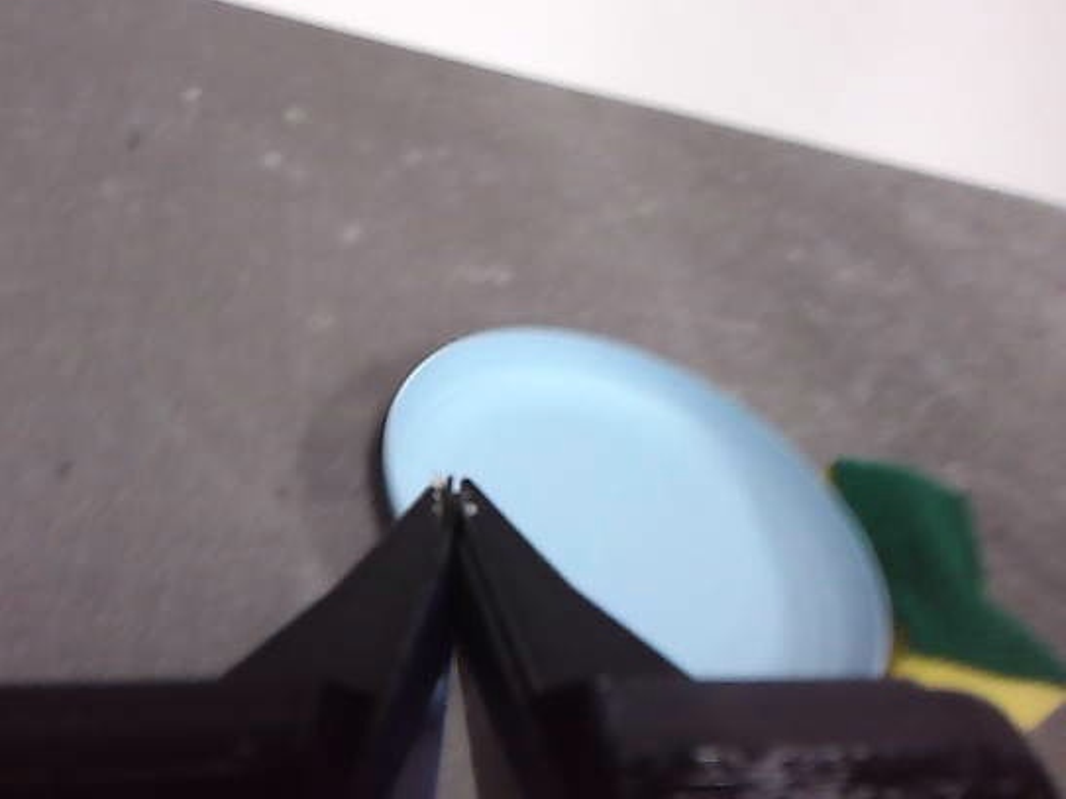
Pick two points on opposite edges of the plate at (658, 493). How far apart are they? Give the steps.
True span ≈ 20.6 cm
Opposite edges: (414, 371), (890, 634)
Span in the image = √((890 - 414)² + (634 - 371)²) = 544 px
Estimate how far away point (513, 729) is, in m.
0.081
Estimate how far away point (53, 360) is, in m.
0.340
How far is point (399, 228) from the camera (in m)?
0.514
